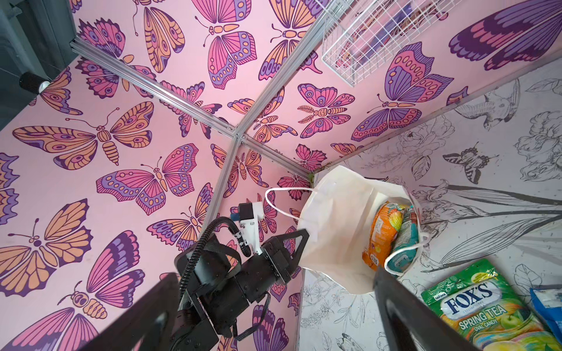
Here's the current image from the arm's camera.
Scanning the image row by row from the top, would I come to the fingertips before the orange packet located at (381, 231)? no
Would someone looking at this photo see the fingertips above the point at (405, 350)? yes
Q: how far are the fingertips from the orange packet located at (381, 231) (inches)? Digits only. 16.9
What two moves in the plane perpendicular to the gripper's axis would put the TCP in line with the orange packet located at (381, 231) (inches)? right 9.5, then down 8.9
